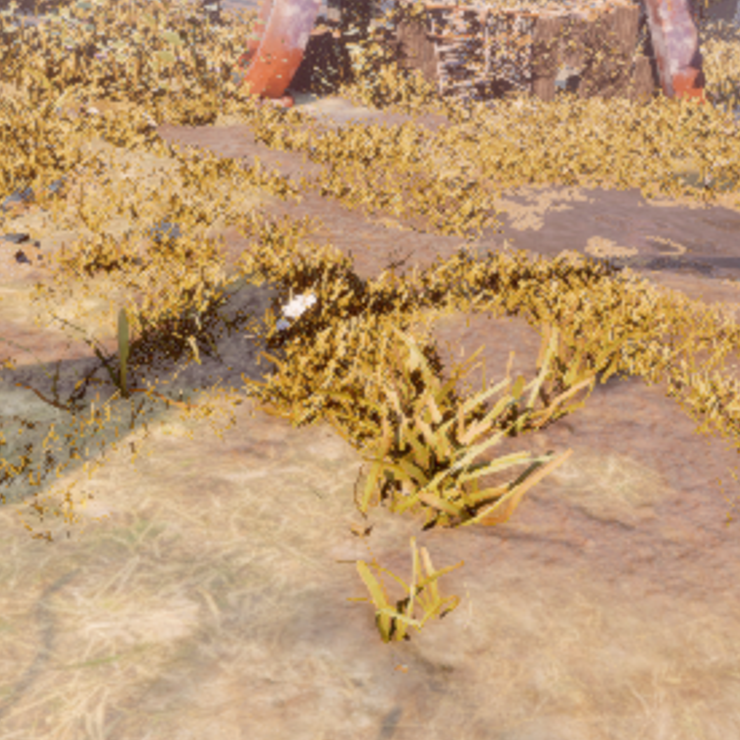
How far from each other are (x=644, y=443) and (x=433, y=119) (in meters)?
20.2

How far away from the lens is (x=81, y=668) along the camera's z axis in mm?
5328

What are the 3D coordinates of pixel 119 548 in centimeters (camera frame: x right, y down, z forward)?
(-171, 125, 636)

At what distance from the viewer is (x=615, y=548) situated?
20.9ft

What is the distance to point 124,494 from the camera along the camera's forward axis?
6960mm

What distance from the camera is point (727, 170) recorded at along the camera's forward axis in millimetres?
20708

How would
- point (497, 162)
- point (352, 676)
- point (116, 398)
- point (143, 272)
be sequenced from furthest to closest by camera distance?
point (497, 162) > point (143, 272) > point (116, 398) > point (352, 676)

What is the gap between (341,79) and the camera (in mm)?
29616

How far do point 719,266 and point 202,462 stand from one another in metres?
11.2

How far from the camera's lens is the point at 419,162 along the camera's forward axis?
1987 centimetres

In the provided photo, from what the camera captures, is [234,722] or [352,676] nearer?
[234,722]

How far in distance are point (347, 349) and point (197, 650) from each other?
14.3 ft

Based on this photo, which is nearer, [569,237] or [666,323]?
[666,323]

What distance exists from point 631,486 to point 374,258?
20.9 feet

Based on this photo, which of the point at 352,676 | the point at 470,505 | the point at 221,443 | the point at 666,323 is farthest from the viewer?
the point at 666,323

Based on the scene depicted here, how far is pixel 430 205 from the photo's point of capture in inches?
653

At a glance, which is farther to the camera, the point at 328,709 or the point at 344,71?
the point at 344,71

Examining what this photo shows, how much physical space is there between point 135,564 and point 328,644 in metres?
1.56

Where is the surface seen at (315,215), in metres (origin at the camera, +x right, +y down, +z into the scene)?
(-0.84, -2.64, 14.84)

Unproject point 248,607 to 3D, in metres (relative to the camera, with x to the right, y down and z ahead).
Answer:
(-0.75, 1.54, 5.78)

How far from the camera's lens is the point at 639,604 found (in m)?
5.82

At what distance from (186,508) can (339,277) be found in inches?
208

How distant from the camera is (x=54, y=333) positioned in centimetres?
983
